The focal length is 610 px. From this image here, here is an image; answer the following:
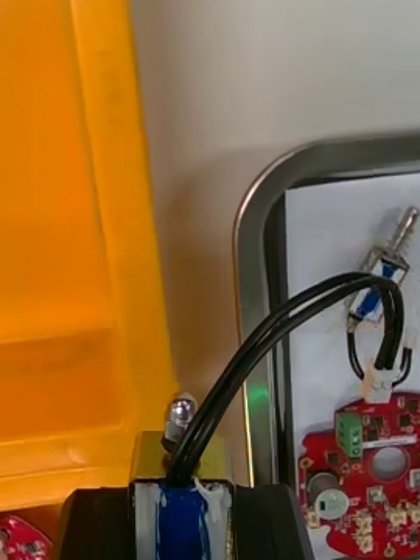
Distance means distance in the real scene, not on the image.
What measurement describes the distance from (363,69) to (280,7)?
0.142ft

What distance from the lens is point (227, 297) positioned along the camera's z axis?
0.918 ft

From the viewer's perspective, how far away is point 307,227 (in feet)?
0.884

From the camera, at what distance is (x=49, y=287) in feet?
0.875

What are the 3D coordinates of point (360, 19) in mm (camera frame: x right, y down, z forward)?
(61, -106, 240)

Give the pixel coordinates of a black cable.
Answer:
(266,335)

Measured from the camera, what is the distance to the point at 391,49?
0.247m

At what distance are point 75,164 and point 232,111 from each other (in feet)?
0.225

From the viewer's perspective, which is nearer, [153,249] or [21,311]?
[153,249]

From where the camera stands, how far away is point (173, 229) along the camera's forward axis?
0.265 meters

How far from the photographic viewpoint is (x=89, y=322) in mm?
275

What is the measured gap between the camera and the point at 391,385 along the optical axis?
1.001 feet

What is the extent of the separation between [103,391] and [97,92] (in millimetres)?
118

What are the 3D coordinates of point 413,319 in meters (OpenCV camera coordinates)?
(0.095, 0.018, 0.294)

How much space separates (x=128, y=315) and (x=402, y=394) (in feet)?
0.543

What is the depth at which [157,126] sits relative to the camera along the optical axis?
247mm

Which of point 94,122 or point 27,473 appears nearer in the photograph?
point 94,122

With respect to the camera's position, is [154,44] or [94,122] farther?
[154,44]
